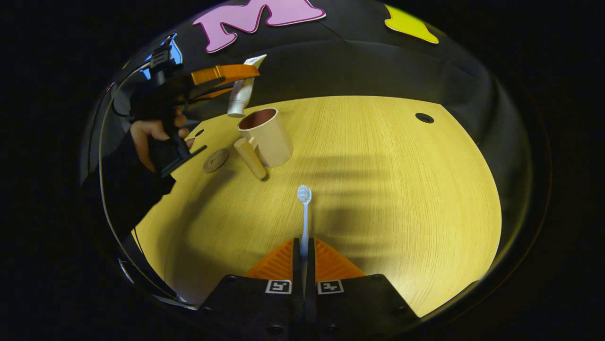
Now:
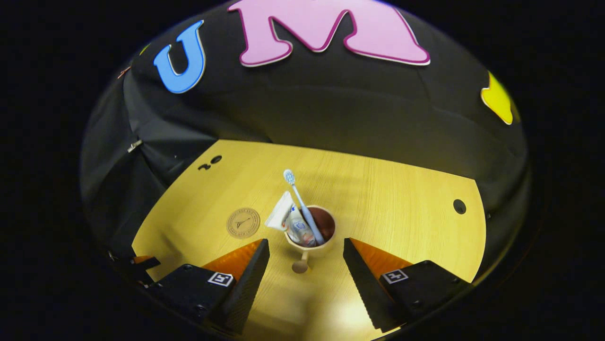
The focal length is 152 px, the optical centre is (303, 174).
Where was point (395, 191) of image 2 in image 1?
[346, 112]
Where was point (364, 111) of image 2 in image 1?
[298, 58]
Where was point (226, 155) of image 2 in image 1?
[207, 127]
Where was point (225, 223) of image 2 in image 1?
[202, 166]
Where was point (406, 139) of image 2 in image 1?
[343, 71]
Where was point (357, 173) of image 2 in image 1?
[310, 107]
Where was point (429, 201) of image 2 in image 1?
[385, 115]
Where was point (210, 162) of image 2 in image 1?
[194, 136]
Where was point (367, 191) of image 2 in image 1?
[318, 116]
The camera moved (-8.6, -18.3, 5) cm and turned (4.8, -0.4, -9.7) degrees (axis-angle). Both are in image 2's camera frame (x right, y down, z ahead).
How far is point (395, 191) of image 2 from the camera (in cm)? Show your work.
In image 1: (346, 112)
Lens distortion: too large to triangulate
Depth ≈ 32.7 cm
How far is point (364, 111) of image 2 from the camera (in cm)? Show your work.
In image 1: (298, 58)
Lens distortion: too large to triangulate
Depth ≈ 28.7 cm
